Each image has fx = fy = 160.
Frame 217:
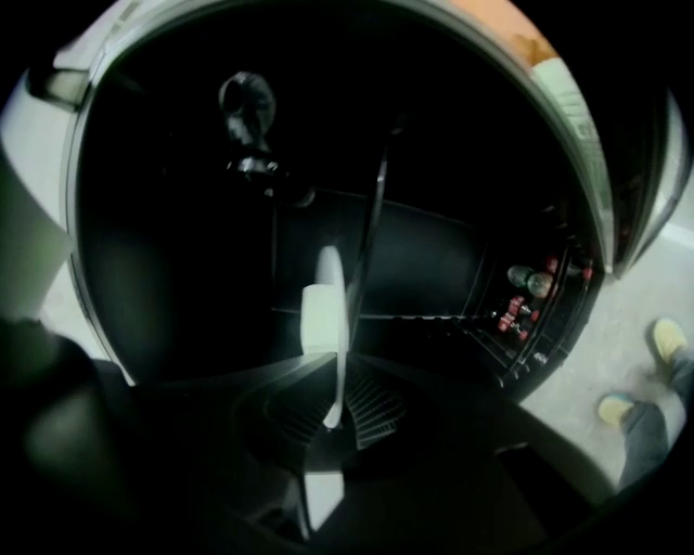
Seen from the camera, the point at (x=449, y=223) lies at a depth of 28.0 centimetres.
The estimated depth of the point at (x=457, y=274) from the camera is 32.1 centimetres.
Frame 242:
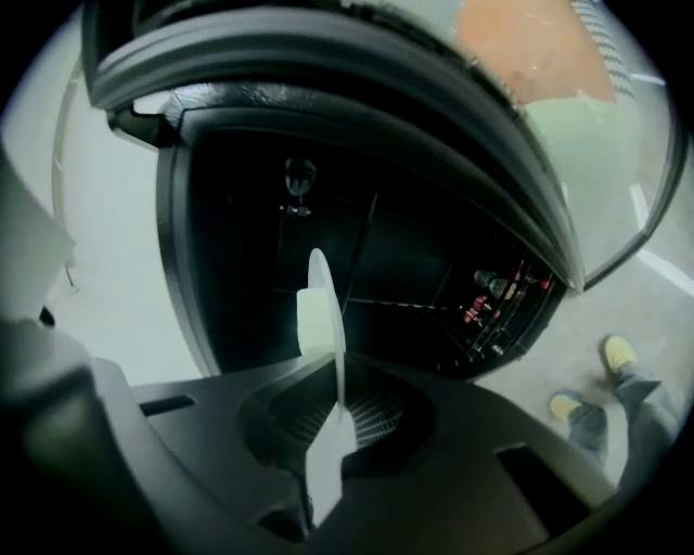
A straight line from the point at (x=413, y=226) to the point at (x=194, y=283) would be 39.2 centimetres long.
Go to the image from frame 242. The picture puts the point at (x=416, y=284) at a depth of 43.2 centimetres.
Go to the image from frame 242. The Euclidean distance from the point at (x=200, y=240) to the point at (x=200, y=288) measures 4.1 centimetres.
